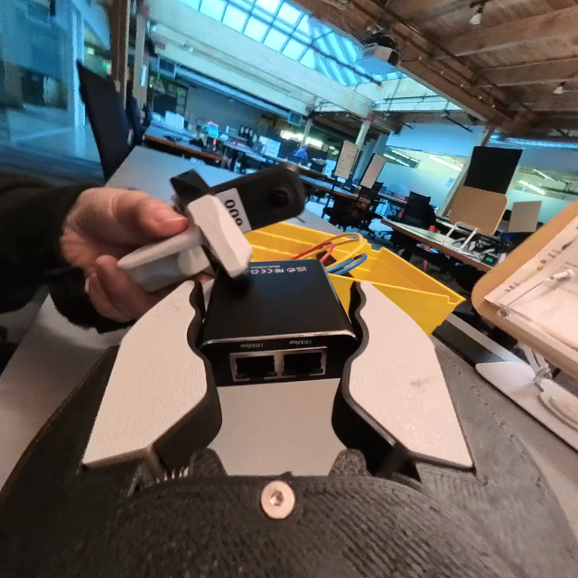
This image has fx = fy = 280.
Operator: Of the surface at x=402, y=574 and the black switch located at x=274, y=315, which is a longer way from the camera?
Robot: black switch located at x=274, y=315
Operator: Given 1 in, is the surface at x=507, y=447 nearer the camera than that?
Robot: no
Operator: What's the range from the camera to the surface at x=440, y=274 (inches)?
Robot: 151.4
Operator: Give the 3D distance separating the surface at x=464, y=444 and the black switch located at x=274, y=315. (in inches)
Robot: 2.5
